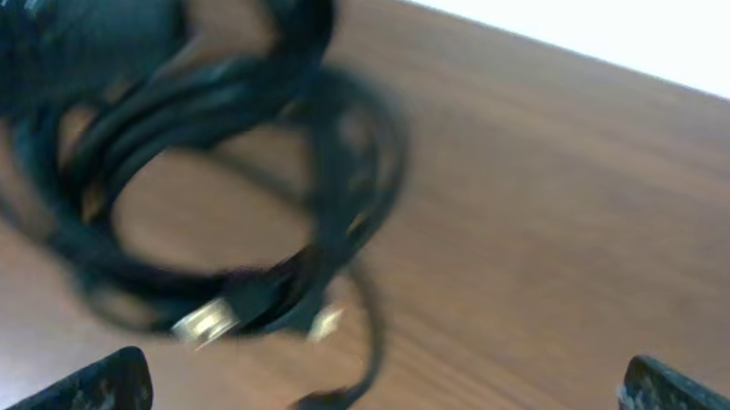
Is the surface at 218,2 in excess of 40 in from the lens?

No.

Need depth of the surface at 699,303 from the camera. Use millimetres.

Approx. 393 mm.

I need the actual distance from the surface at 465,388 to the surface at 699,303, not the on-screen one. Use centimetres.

Approx. 21.4 cm.

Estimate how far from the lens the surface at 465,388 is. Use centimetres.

Approx. 37.6 cm.

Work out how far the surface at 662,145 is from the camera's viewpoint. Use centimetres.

Approx. 48.3 cm.

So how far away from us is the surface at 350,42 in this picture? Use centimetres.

Approx. 60.8 cm.

